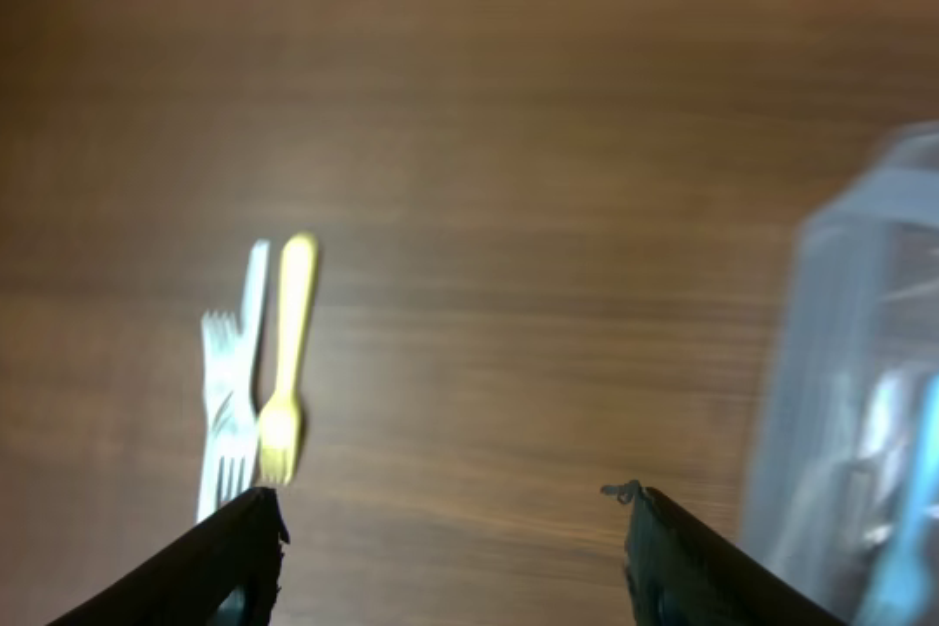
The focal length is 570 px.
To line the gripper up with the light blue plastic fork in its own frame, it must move 21.4 cm down.
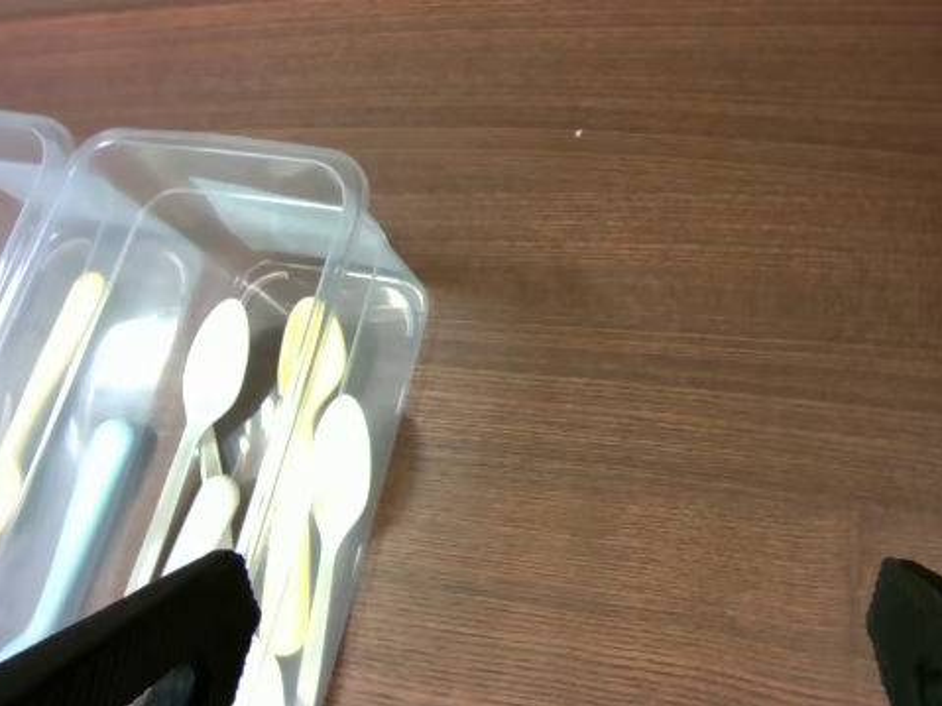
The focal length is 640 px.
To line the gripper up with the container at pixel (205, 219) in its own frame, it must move 0.4 cm up.
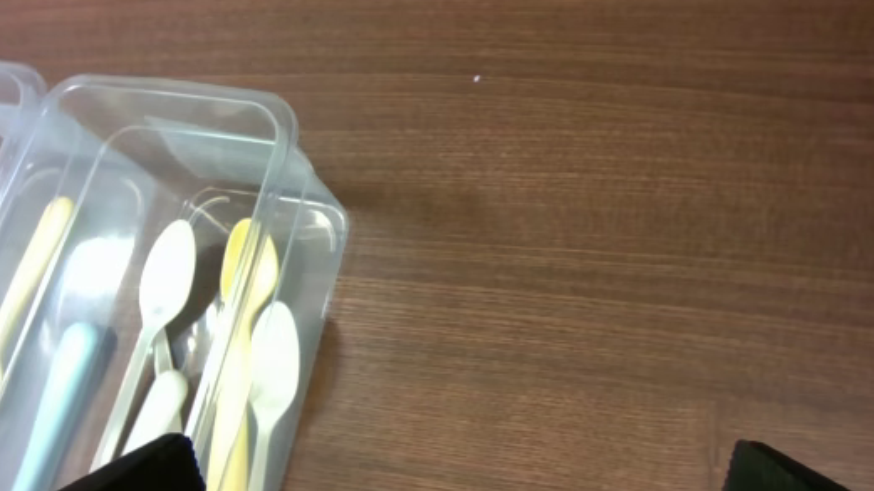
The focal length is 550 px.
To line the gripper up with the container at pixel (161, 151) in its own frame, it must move 0.4 cm up.
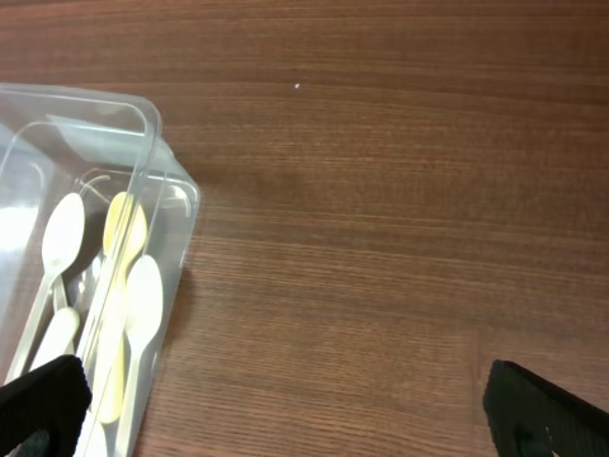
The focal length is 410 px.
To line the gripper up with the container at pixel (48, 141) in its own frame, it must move 0.4 cm up.
